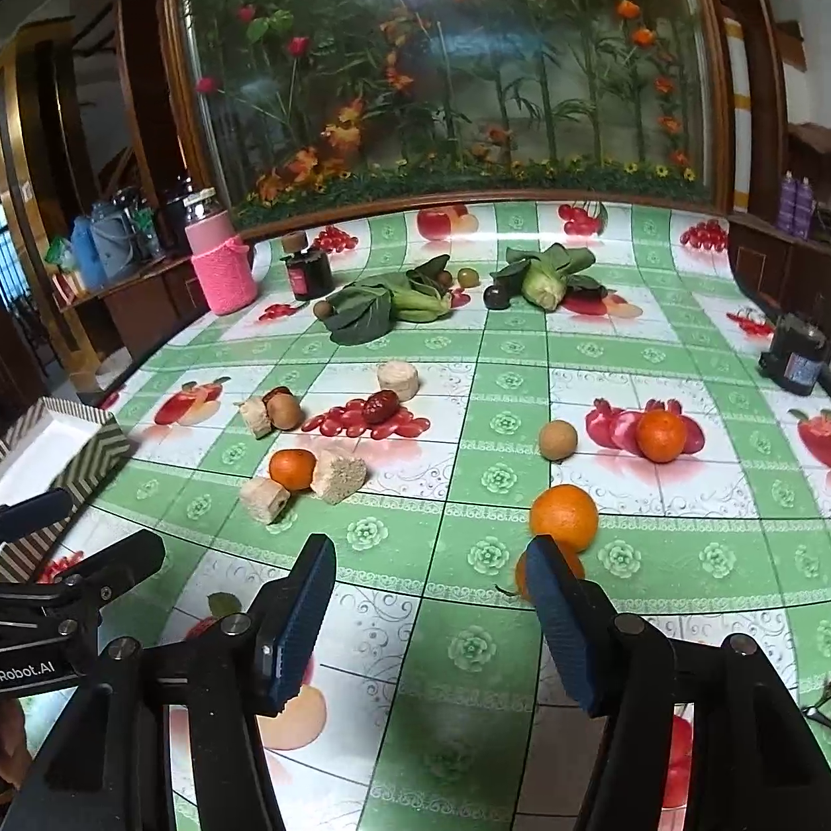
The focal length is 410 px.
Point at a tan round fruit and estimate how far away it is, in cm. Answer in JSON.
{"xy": [557, 440], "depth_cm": 23.0}
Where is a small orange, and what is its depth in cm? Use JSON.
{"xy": [564, 512], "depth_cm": 17.8}
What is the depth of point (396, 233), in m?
0.563
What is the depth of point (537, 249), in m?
0.512
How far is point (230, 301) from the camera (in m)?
0.515
